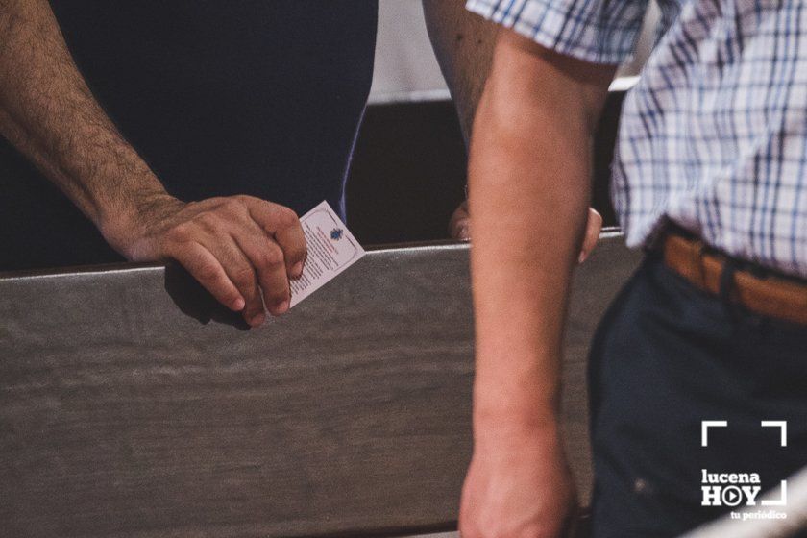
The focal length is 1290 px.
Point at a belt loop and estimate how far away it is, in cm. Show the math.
Location: (727, 284)
Edge pixels: (728, 257), (729, 315)
Size in the image = sqrt((729 - 728)^2 + (315 - 257)^2) = 58 px
True size: about 4.2 cm
Distance = focal length * true size / size in the image = 1290 * 4.2 / 58 = 93.4 cm
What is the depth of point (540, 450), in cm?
102.9
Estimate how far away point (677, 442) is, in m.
0.96
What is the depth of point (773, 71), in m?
0.91
